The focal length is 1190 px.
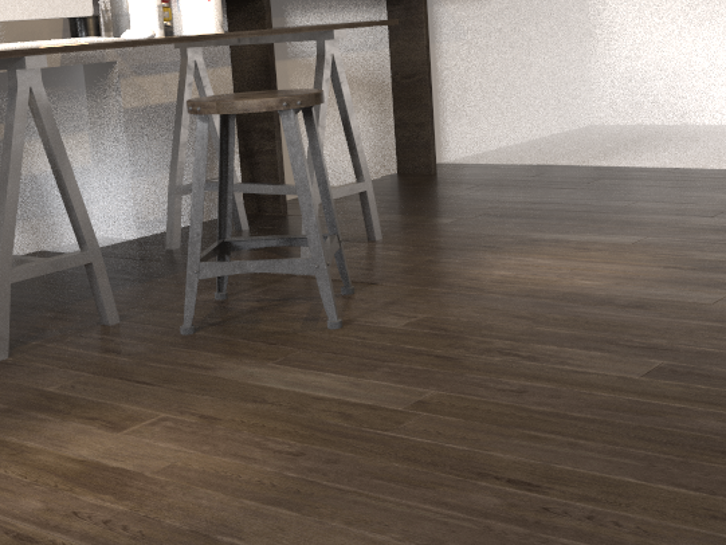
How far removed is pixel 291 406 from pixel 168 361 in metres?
0.44

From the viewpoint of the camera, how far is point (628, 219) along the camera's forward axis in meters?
3.69

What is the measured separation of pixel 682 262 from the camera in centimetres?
307

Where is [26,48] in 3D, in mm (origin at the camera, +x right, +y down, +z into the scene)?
(-724, -480, 2535)

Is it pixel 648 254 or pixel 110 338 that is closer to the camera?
pixel 110 338

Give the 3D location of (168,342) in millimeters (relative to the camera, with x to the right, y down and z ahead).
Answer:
(-432, 156, 2636)

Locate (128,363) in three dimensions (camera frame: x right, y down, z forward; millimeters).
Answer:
(-493, 190, 2496)

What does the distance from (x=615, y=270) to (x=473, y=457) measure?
1302 millimetres

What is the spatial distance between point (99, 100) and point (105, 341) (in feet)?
4.89

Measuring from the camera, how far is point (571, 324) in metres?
2.55

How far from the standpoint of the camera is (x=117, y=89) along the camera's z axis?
389cm

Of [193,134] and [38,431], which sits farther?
[193,134]

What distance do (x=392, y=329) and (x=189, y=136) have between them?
1.77 metres

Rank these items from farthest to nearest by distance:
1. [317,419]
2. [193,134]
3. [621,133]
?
1. [621,133]
2. [193,134]
3. [317,419]

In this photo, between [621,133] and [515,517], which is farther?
[621,133]

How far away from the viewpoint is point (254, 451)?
1.93 meters

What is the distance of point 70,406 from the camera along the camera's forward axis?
7.32 feet

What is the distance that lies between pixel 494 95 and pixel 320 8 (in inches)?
53.5

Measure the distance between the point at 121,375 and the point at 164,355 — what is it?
0.15 m

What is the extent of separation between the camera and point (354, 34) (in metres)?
4.83

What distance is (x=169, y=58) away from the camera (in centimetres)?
403

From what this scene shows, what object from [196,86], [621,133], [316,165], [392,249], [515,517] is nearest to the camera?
[515,517]

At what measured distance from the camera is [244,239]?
295 cm
